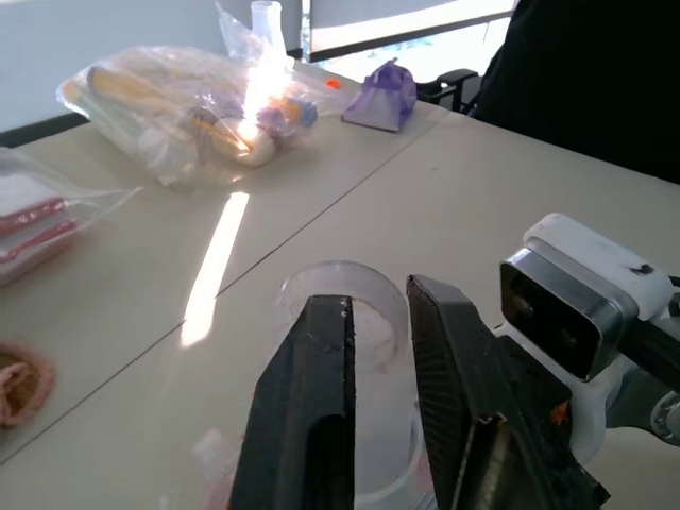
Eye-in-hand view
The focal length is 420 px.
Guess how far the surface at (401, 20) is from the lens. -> 1282 millimetres
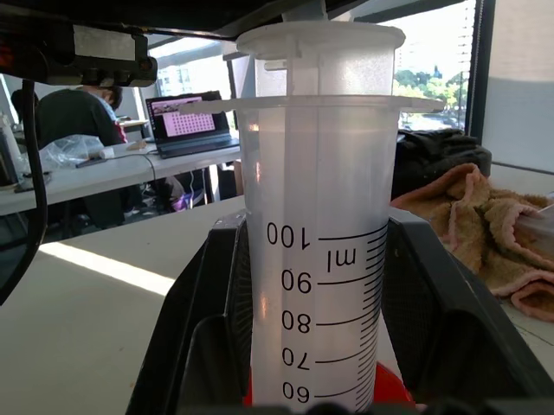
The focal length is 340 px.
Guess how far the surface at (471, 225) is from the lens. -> 377 millimetres
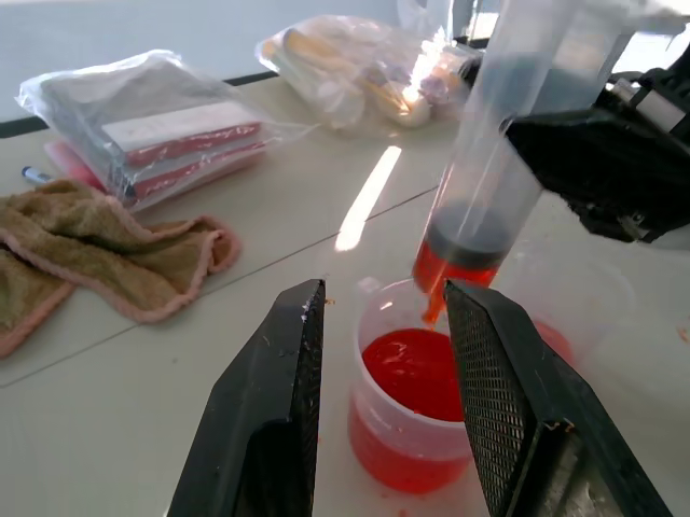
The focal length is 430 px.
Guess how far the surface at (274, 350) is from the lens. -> 68 millimetres
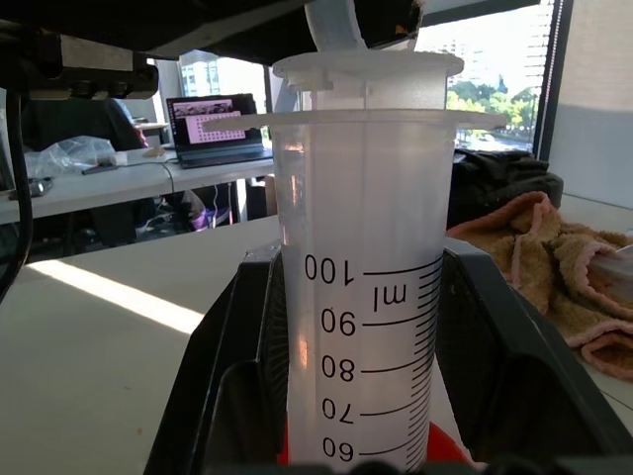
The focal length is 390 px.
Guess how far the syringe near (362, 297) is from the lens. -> 76 millimetres
